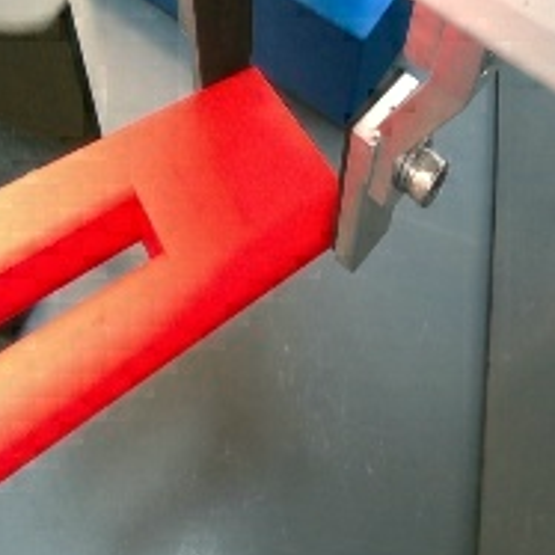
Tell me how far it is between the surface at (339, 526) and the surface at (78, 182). 14 cm.
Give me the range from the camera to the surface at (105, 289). 12 cm.
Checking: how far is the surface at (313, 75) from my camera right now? 26 cm.
